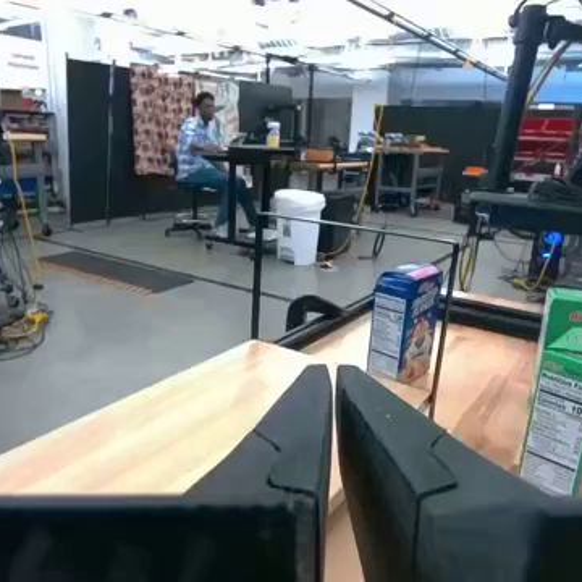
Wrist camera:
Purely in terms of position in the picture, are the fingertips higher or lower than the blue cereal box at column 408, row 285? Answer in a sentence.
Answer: In the picture, the fingertips appear lower than the blue cereal box at column 408, row 285.
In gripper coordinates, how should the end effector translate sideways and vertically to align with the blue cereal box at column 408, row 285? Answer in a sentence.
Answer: It's 0.112 meters to the right and 0.116 meters down in the gripper's frame.
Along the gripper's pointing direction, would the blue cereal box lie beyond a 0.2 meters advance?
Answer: yes
